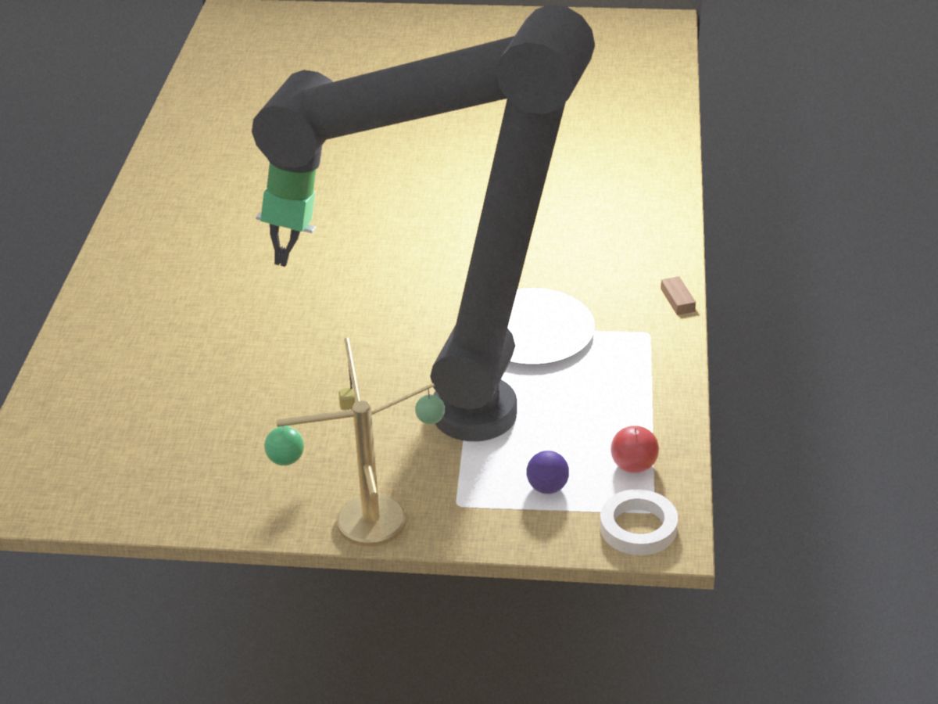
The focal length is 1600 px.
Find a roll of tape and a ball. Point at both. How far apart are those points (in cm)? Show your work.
Roll of tape: at (634, 540), depth ≈ 232.5 cm
Ball: at (429, 409), depth ≈ 226.3 cm
Difference in the image plane ≈ 35.4 cm
Depth difference = 232.5 - 226.3 = 6.2 cm
Distance = sqrt(difference in the image plane^2 + depth difference^2) = sqrt(35.4^2 + 6.2^2) = 35.9 cm
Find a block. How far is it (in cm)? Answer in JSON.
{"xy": [678, 295], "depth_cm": 279.7}
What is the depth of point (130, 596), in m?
3.413
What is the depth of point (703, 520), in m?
2.388
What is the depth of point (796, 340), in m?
4.052
